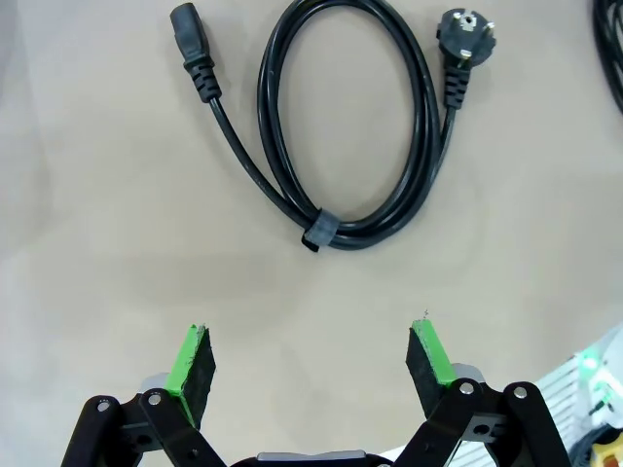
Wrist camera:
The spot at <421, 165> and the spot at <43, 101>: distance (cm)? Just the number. 26.6
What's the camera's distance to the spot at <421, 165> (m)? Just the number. 0.202
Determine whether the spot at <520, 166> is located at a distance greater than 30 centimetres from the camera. no
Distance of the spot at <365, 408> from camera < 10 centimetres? no
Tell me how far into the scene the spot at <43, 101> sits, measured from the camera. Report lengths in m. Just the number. 0.188
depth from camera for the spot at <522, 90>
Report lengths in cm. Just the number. 19.9
